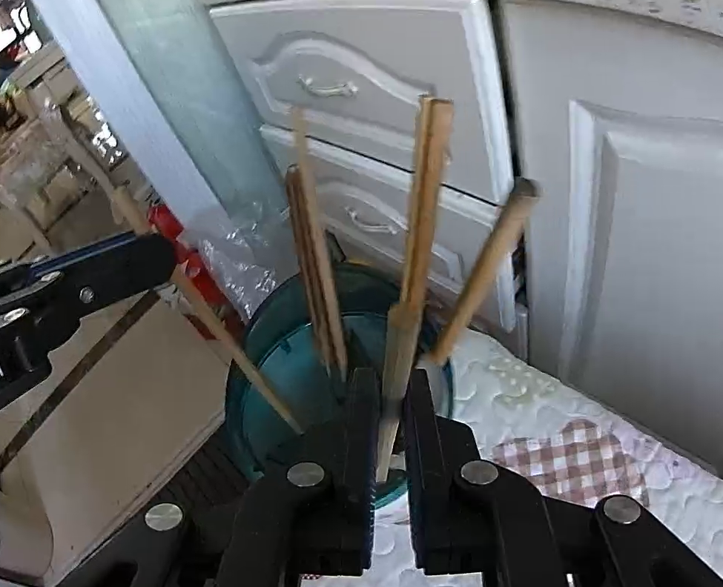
Query: What's nearer the camera in this picture, the holder near (258, 395) or the surface at (41, 358)? Reply in plain English.
Result: The surface at (41, 358) is the nearer one.
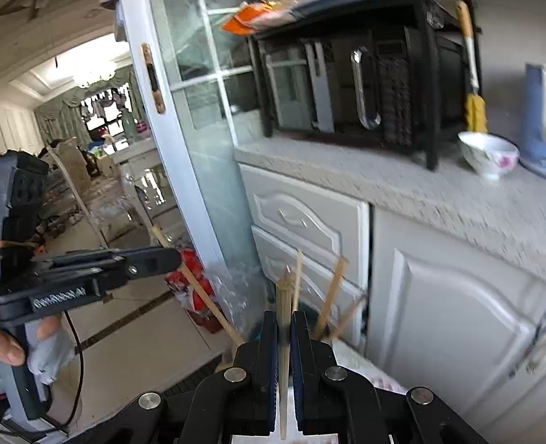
Query: What's nearer the camera in this picture, the surface at (277, 202) or the surface at (61, 246)? Reply in plain English.
Result: The surface at (277, 202) is the nearer one.
